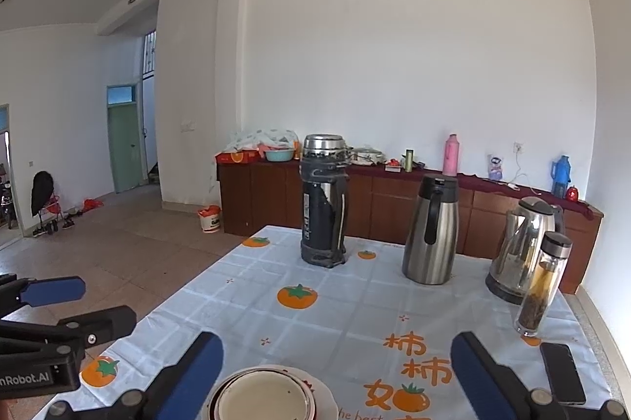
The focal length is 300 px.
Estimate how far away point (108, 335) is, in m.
0.121
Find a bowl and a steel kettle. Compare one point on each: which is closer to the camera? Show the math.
Bowl: at (263, 410), depth ≈ 30.6 cm
Steel kettle: at (429, 254), depth ≈ 69.3 cm
Depths: 30.6 < 69.3
Closer to the camera: bowl
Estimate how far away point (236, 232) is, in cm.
310.6
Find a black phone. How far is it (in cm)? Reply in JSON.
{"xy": [559, 365], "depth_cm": 42.8}
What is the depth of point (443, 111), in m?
2.348
